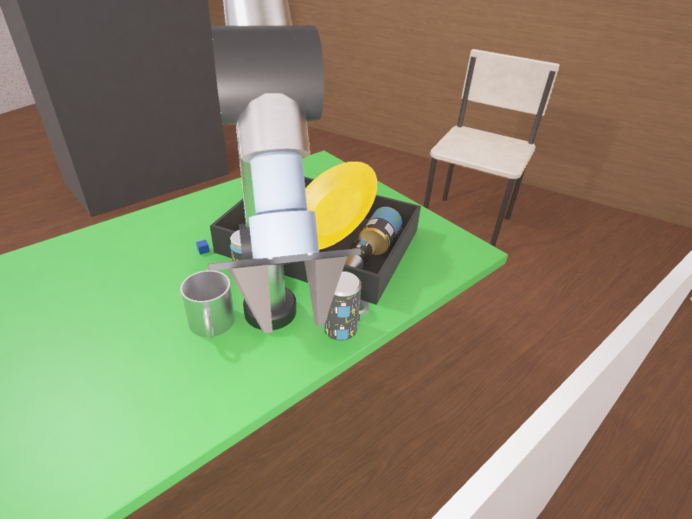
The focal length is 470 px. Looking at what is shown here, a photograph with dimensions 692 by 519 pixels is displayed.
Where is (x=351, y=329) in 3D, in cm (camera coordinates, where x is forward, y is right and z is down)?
(86.8, 1.0, 12.9)

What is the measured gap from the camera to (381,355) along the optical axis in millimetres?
1843

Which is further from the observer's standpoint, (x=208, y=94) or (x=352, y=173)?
(x=208, y=94)

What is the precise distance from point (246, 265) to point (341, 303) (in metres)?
0.443

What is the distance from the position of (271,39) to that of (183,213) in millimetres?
905

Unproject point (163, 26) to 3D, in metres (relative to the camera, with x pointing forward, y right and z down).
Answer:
(2.269, -0.885, -1.133)

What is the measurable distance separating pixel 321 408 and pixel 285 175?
4.547 feet

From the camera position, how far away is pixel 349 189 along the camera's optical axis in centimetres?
106.5

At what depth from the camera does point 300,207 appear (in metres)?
0.394

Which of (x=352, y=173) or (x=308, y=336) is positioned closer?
(x=308, y=336)

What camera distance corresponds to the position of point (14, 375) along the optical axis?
0.787 m

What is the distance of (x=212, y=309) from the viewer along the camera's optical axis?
2.742 ft

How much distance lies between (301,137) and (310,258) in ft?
0.337

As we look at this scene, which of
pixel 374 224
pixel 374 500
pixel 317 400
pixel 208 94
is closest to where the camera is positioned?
pixel 374 224

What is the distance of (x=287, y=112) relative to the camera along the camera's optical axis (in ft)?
1.251

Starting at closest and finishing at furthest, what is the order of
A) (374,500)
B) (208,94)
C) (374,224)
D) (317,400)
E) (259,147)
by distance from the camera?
1. (259,147)
2. (374,224)
3. (374,500)
4. (317,400)
5. (208,94)

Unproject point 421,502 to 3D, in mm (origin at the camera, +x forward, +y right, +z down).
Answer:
(1401, 227, 728)

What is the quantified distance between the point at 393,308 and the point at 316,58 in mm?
652

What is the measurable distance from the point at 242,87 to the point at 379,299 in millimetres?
663

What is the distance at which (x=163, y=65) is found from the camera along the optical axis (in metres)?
2.358

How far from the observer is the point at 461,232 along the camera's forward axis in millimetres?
1192

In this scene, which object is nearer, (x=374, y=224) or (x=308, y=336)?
(x=308, y=336)

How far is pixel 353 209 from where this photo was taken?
1.019m
